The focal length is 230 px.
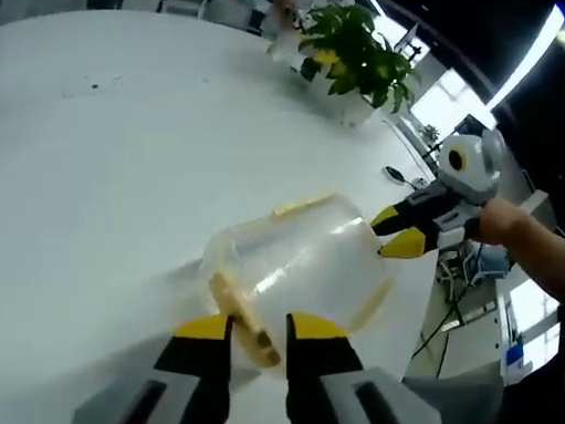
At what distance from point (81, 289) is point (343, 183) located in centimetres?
42.6

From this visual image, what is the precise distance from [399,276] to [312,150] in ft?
0.950

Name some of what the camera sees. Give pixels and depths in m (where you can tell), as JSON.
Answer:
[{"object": "container", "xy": [292, 270]}, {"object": "potted plant", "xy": [358, 54], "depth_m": 0.456}, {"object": "yellow latch", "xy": [241, 314], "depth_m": 0.114}]

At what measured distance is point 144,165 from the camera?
8.23 inches

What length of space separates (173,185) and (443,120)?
5.657 meters

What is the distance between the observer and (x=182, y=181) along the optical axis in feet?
0.750

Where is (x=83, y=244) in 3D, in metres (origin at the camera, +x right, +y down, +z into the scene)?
(-0.158, 0.027, 0.135)

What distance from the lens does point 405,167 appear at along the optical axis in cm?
86.7

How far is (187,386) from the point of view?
0.051 metres

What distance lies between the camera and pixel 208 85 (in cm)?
36.8

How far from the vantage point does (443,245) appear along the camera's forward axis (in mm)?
196

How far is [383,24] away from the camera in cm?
370.2

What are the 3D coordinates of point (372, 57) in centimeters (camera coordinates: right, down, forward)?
(22.9, -37.2, 44.9)

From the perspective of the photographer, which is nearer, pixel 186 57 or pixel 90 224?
pixel 90 224

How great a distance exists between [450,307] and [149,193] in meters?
3.779

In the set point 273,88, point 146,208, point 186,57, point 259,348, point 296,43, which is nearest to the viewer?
point 259,348

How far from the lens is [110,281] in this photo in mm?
137

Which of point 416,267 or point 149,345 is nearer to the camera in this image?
point 149,345
